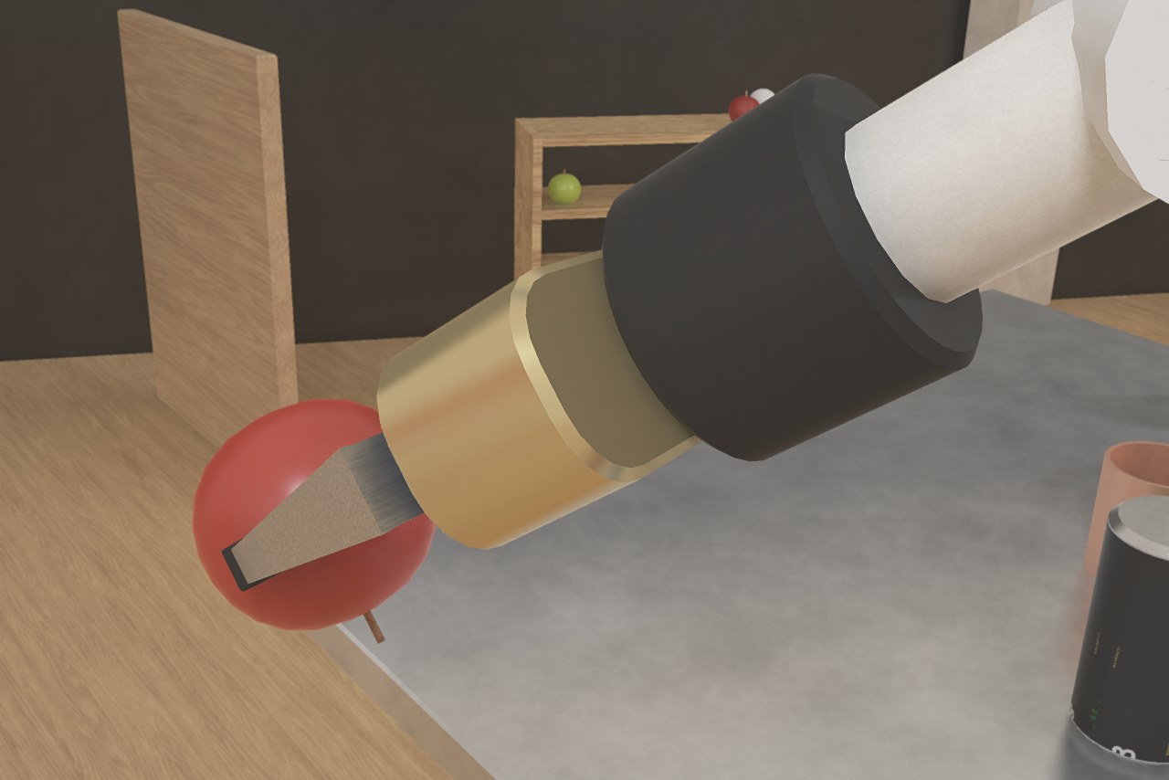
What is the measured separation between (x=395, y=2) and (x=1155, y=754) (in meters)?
2.77

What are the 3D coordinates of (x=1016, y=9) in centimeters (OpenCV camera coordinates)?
(106.3, -93.5, 330.0)

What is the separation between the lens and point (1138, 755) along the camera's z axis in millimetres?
668

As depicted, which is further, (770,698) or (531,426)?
(770,698)

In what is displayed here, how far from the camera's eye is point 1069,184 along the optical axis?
259 mm

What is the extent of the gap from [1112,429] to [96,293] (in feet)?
8.80

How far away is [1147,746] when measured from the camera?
0.67 m

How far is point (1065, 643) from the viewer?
2.536ft

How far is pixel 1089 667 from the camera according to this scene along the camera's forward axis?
0.68 m

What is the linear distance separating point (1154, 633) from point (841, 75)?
2972mm

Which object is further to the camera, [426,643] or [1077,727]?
[426,643]

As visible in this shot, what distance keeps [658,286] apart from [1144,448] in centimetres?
66.0

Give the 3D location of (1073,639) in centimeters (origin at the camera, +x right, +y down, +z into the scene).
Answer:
(28.3, 14.5, 77.7)

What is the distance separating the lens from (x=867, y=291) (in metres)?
0.27

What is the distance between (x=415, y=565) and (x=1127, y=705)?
427 mm

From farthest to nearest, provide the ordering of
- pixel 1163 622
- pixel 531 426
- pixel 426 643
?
pixel 426 643
pixel 1163 622
pixel 531 426

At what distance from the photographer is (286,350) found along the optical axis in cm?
244.1

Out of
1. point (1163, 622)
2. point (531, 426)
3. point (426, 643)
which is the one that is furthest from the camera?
point (426, 643)

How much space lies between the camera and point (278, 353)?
243.3cm

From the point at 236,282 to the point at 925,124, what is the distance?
7.736ft

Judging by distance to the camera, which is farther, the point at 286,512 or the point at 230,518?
the point at 230,518

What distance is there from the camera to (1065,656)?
761 millimetres

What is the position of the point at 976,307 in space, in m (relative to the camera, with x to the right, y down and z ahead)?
(0.090, -0.019, 0.308)
